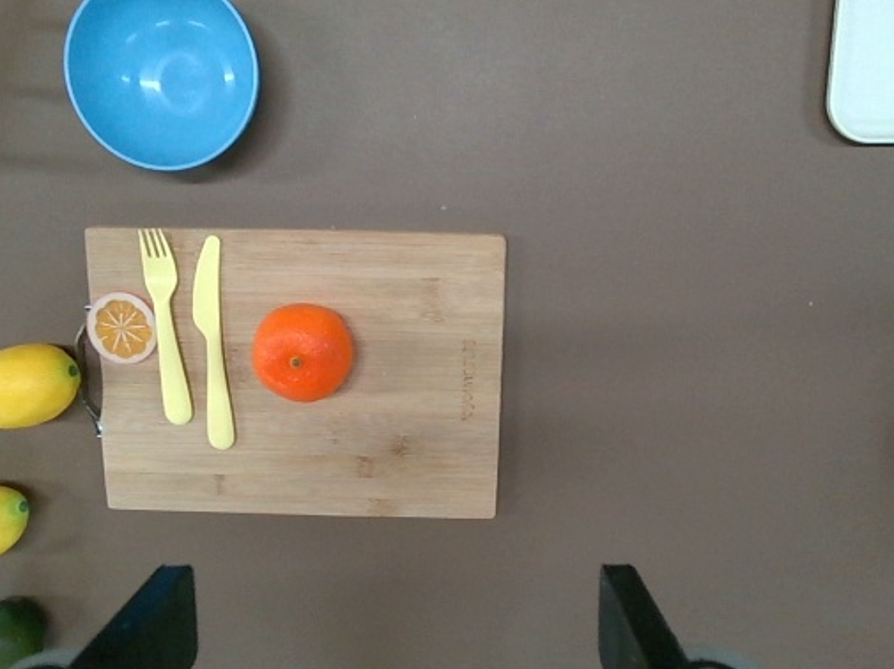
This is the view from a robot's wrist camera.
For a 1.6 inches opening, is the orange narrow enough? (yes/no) No.
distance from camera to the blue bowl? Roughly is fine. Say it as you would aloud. Twenty inches.
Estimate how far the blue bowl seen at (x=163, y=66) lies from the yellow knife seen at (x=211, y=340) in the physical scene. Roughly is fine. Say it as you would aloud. Eight inches.
